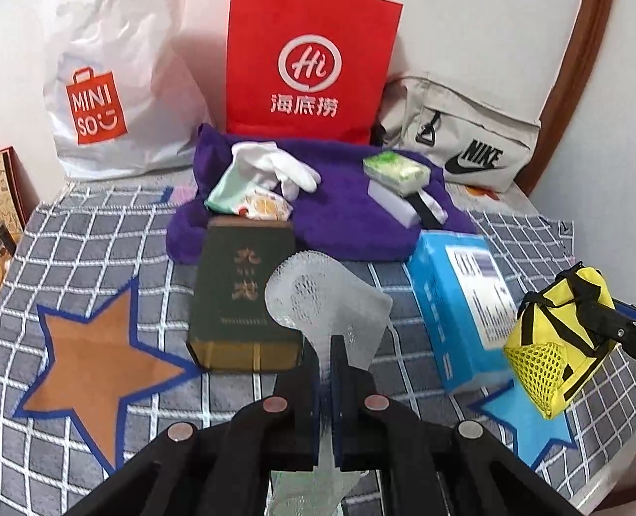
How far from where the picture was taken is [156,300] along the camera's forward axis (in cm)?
25.6

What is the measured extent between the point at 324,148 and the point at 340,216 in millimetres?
135

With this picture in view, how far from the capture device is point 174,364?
220 mm

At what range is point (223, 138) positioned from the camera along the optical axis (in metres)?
0.395

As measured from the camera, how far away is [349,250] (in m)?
0.309

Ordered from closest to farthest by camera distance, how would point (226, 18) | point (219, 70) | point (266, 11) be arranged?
point (266, 11)
point (226, 18)
point (219, 70)

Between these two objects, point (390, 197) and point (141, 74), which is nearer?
point (141, 74)

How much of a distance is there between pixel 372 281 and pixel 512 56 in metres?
0.602

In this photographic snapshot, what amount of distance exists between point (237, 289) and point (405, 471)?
17.9cm

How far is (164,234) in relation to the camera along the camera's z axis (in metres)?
0.310

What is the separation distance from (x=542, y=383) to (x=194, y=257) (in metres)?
0.306

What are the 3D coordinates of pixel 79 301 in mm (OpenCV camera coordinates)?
(-242, 42, 234)

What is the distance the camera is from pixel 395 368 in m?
0.253

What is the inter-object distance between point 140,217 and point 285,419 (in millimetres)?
340

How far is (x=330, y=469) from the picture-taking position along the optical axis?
105mm

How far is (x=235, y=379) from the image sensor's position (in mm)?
224

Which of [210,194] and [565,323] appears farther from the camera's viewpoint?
[210,194]

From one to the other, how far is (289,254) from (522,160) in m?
0.528

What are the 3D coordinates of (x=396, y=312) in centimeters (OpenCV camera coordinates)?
(7.9, 5.5, 29.5)

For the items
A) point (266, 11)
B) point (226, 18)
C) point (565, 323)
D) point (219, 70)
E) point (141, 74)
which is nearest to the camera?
point (565, 323)

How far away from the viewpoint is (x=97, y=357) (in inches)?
8.05

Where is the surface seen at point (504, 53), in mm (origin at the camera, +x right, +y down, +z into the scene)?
(393, -440, 439)
